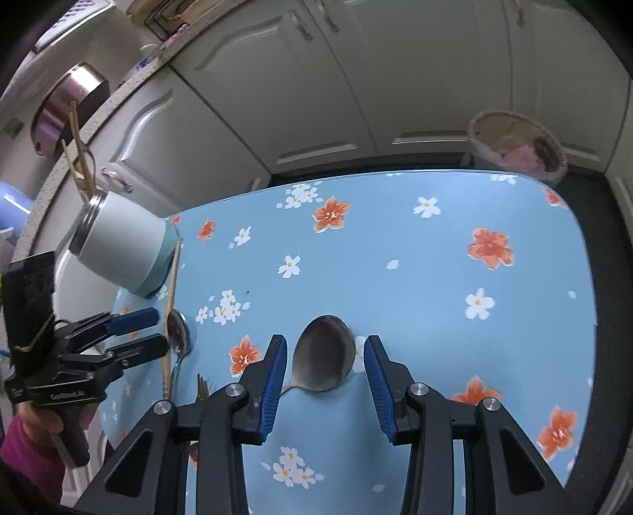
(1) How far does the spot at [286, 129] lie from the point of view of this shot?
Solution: roughly 77.3 centimetres
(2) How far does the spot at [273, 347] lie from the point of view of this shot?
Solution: roughly 10.4 centimetres
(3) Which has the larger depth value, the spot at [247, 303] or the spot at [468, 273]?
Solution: the spot at [247, 303]
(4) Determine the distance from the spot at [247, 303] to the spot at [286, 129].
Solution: roughly 76.2 centimetres
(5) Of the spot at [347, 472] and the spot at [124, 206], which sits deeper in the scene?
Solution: the spot at [124, 206]
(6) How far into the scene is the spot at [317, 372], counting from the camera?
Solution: roughly 12.9 centimetres
